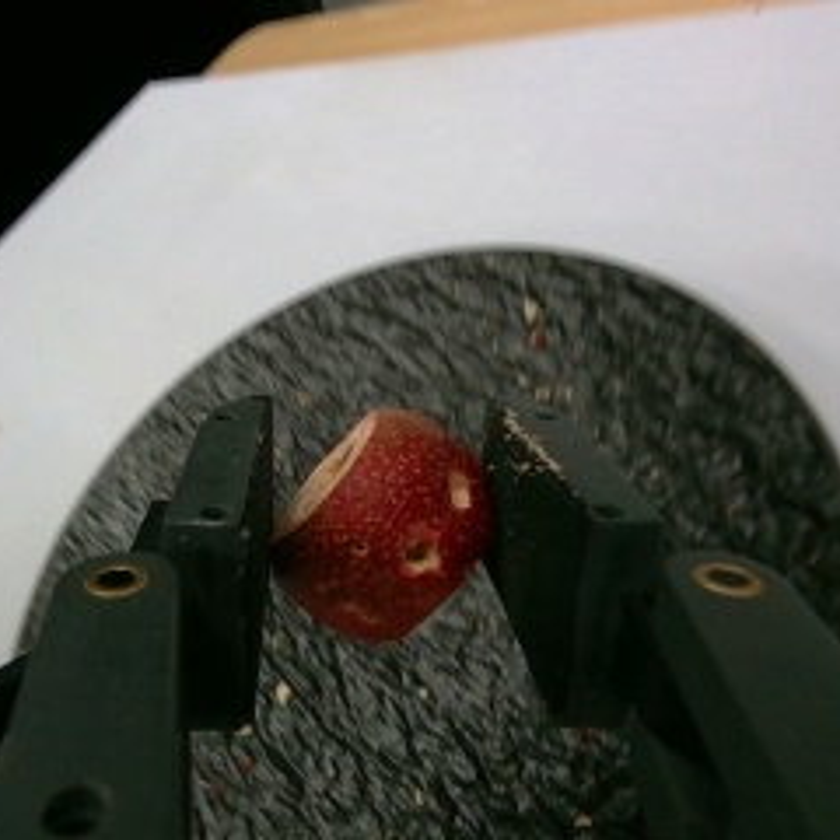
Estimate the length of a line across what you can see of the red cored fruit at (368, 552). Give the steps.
True span ≈ 2.8 cm
Edges: (320, 617), (454, 438)
Span in the image = √((454 − 320)² + (617 − 438)²) = 224 px
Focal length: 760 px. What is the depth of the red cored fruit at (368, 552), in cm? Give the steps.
Distance = focal length × true span / span in the image = 760 × 2.8 / 224 = 9.5 cm
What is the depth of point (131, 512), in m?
0.240
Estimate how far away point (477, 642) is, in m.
0.167
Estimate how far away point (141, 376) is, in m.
0.326
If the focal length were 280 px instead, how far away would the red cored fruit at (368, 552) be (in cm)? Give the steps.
Distance = focal length × true span / span in the image = 280 × 2.8 / 224 = 3.5 cm
